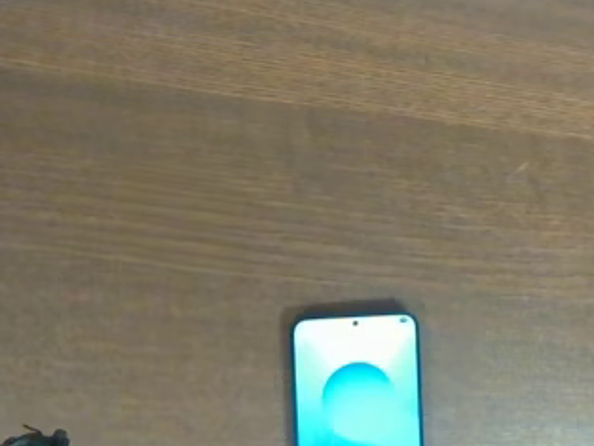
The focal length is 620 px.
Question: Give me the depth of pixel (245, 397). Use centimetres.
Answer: Approximately 35.5 cm.

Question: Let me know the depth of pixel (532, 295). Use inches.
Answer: I'd estimate 14.7 in.

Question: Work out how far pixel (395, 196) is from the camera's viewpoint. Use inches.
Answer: Somewhere near 14.7 in.

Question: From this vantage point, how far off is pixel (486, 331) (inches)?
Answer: The camera is 14.6 in from pixel (486, 331).

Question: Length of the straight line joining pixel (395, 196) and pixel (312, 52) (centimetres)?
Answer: About 10.0 cm, straight-line.

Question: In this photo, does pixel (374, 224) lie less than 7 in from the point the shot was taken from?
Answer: No.

